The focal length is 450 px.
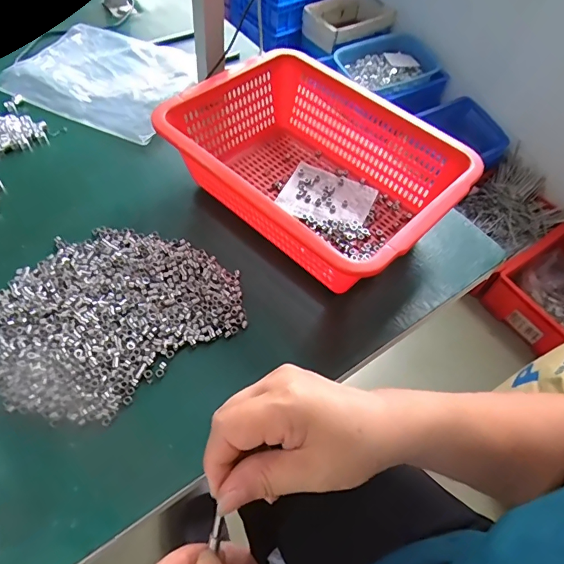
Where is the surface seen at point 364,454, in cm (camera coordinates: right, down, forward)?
(4.7, 9.7, 25.1)

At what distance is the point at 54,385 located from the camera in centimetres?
38.9

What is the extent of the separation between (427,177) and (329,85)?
0.171 meters

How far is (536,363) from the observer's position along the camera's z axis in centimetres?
103.3

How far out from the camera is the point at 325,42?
1.780 metres

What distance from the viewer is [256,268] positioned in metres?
0.483

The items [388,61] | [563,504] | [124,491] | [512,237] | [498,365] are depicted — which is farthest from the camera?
[388,61]

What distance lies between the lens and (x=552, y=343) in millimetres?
1270

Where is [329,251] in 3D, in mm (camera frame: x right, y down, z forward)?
(42, -27, 387)

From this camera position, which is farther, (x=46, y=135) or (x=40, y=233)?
(x=46, y=135)

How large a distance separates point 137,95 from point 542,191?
157.2 centimetres

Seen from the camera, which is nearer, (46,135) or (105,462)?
(105,462)

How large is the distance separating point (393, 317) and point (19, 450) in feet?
1.181

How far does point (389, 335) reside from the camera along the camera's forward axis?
1.485ft

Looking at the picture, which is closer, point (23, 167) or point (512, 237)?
point (23, 167)

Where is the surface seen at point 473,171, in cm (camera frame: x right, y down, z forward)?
(19.7, -11.4, 46.0)

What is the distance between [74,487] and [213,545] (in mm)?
164

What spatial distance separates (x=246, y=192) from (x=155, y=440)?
235 mm

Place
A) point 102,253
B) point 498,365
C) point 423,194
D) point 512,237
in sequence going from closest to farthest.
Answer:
point 102,253, point 423,194, point 498,365, point 512,237

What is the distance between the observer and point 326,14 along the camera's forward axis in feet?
6.254

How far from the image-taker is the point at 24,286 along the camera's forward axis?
447 mm

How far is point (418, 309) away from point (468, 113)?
1.455m

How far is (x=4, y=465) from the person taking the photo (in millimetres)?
358
